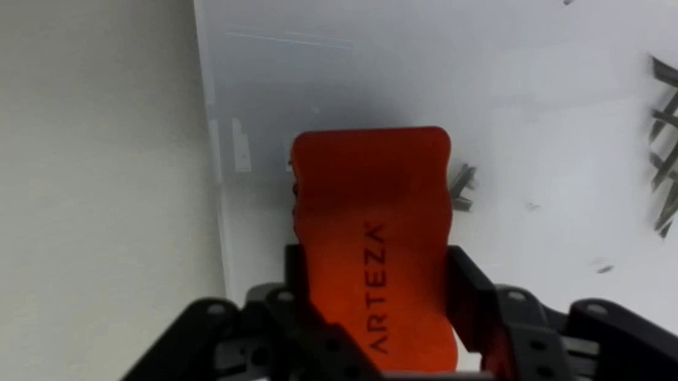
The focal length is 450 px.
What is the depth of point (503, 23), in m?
0.186
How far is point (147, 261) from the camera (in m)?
0.203
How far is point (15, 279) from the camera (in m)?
0.198
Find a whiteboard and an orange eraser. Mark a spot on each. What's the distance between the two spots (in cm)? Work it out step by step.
Whiteboard: pixel (525, 68), depth ≈ 19.0 cm
Orange eraser: pixel (374, 184), depth ≈ 15.4 cm
Gap across the image ≈ 8.8 cm
Depth gap = 19.0 − 15.4 = 3.6 cm
Straight-line distance = √(gap across the image² + depth gap²) = √(8.8² + 3.6²) = 9.5 cm
